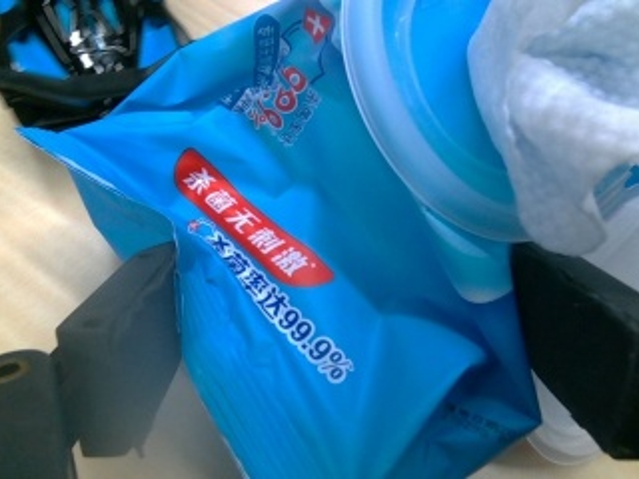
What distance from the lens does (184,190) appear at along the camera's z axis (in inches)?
3.64

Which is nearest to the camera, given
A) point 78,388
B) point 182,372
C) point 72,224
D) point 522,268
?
point 78,388

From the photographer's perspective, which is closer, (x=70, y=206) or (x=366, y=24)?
(x=366, y=24)

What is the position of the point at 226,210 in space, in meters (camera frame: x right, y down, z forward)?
(-0.019, -0.006, 0.090)

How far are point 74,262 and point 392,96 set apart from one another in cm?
10.9

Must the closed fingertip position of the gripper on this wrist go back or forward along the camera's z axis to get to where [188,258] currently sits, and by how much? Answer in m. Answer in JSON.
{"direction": "back", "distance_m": 0.026}

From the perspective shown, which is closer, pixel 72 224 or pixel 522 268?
pixel 522 268

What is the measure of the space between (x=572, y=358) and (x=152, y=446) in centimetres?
9.7

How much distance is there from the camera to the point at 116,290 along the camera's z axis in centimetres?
7.3

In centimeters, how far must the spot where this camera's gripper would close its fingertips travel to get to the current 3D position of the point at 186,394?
5.4

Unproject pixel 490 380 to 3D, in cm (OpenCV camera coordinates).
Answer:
(3.2, 2.7, 8.2)

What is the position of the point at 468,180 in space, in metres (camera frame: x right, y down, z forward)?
(0.025, -0.010, 0.074)

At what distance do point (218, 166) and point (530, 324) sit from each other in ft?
0.232

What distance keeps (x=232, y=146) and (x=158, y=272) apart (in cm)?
3.1

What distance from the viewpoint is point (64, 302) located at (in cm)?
12.3

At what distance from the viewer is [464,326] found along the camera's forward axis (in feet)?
0.268

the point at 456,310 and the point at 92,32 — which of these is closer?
the point at 456,310

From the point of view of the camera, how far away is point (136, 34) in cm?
15.3

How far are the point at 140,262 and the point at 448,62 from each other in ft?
0.217

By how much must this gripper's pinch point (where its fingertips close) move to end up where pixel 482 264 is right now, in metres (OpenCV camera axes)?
(0.024, -0.004, -0.033)

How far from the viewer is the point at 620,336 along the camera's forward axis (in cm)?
6.5

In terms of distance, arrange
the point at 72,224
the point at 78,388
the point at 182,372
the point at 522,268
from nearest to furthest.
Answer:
the point at 78,388 < the point at 522,268 < the point at 182,372 < the point at 72,224

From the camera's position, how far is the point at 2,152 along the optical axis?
0.484ft

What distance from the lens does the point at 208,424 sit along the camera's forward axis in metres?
0.113

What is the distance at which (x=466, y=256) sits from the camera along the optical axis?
3.09 inches

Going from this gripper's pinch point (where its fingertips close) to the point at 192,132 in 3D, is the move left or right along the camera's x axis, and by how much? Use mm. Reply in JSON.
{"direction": "left", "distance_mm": 34}

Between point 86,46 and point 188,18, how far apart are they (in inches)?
2.90
